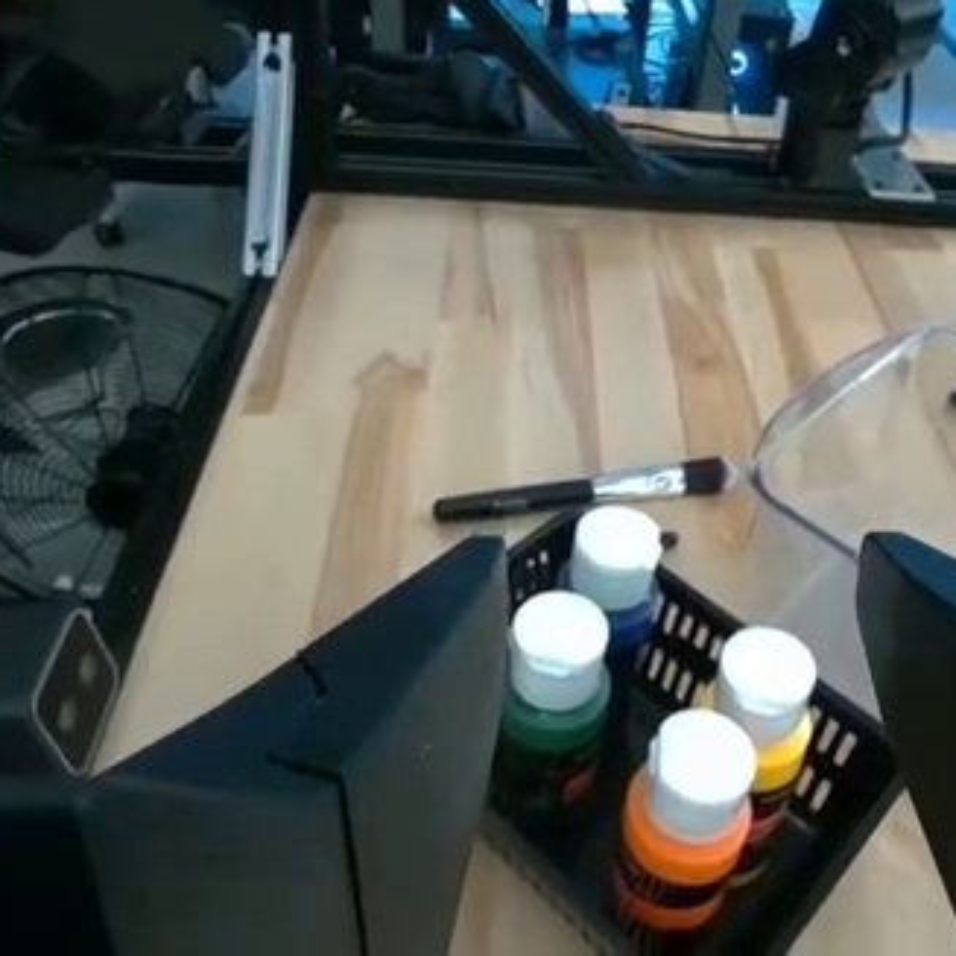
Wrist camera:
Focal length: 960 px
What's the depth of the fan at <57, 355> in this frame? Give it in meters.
Around 1.072 m
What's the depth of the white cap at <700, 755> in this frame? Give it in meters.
Around 0.241 m
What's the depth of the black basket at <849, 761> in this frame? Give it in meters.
Around 0.316 m
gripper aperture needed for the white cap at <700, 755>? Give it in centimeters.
Around 2.7 cm
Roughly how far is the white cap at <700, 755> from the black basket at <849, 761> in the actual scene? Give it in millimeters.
Around 97 mm
